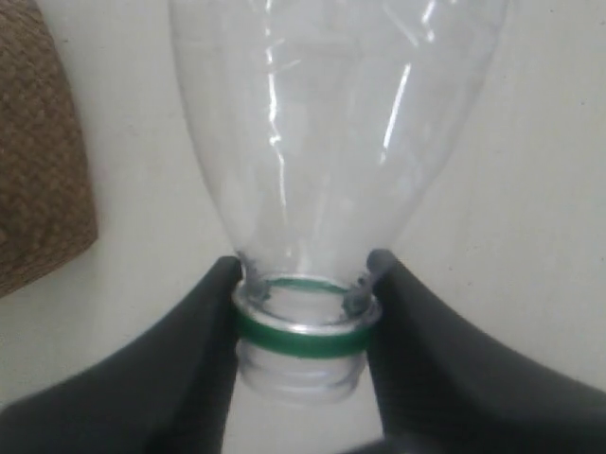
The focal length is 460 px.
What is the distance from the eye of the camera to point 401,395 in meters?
0.09

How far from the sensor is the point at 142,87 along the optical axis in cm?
26.8

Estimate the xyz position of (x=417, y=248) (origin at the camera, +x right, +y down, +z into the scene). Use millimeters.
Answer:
(62, 23, 251)

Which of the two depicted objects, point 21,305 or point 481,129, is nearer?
point 481,129

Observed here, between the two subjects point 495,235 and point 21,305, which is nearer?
point 495,235

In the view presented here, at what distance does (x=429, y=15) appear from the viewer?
0.25 metres

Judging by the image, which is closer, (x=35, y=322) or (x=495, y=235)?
(x=495, y=235)

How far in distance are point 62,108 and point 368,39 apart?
17.5 cm

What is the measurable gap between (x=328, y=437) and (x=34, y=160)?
0.715ft

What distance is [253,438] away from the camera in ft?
0.91

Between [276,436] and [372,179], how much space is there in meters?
0.16

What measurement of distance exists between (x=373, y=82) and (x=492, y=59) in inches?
2.36

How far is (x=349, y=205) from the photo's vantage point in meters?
0.26

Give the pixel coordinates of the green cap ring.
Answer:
[301,340]

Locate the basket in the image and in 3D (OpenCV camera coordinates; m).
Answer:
(38,161), at (-0.135, -0.023, 0.241)

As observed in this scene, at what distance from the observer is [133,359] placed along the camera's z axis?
3.02 inches

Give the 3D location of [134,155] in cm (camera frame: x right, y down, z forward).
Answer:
(-9.7, -2.9, 27.3)

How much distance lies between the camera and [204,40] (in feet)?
0.86

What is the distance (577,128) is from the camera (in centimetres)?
23.2
